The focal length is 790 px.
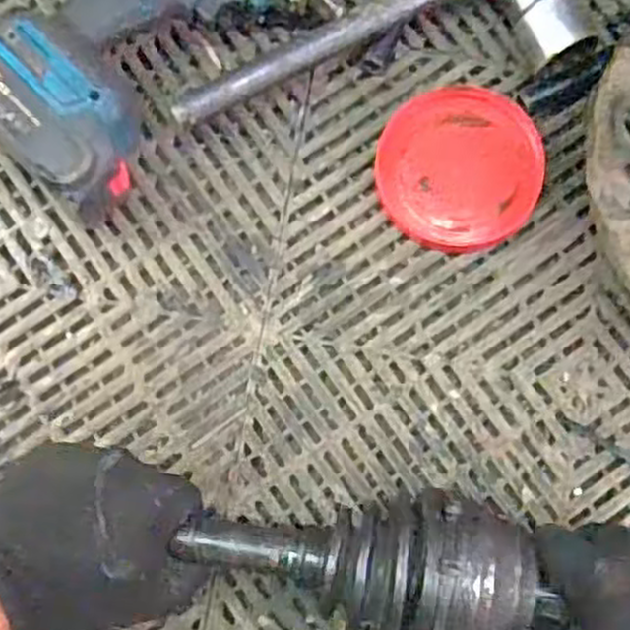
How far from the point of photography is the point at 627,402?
18.66 inches

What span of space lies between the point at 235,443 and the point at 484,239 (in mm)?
200

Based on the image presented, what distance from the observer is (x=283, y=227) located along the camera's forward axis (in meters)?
0.510

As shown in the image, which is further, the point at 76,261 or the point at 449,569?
the point at 76,261

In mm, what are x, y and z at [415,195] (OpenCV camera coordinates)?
(63, -73, 500)

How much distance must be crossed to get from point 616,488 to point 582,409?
51 millimetres

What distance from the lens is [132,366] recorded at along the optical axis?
49.4 cm

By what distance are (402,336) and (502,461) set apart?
9.8 centimetres

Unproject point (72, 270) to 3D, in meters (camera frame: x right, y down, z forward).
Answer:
(-0.152, -0.027, 0.504)

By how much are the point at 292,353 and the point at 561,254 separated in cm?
17.9

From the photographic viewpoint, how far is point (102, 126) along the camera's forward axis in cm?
44.9

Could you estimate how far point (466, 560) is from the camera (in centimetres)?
36.1

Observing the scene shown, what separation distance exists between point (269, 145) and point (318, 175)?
0.122 ft

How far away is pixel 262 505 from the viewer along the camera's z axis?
473mm

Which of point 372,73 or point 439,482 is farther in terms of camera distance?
point 372,73

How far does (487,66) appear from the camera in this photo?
0.525m

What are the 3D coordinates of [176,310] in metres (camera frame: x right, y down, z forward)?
(-0.086, -0.001, 0.501)

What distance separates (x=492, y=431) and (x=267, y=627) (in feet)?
0.592

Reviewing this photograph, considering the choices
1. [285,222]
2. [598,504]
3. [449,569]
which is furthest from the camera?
[285,222]

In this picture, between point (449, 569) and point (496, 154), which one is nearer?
point (449, 569)

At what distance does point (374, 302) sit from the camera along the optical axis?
0.497 metres

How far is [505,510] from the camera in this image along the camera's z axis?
465 mm

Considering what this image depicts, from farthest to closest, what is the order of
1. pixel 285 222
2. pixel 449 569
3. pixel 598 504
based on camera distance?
pixel 285 222 → pixel 598 504 → pixel 449 569
